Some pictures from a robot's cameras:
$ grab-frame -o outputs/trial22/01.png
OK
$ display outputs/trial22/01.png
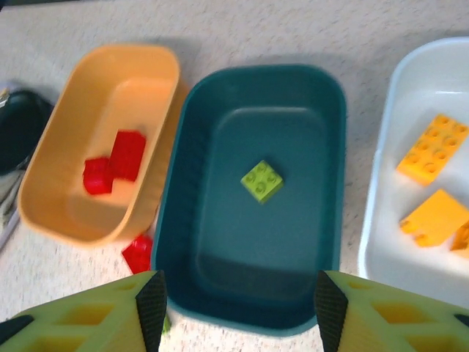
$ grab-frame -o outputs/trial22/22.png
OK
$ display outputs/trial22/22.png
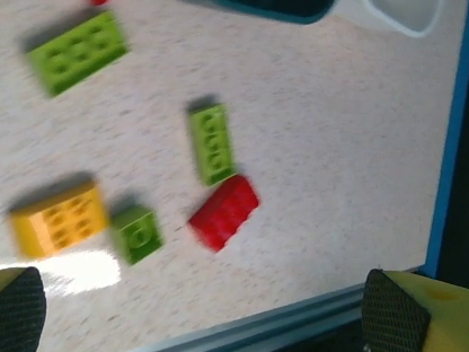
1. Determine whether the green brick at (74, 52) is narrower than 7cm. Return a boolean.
True
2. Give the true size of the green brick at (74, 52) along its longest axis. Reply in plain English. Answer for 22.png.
The span of the green brick at (74, 52) along its longest direction is 6.3cm.
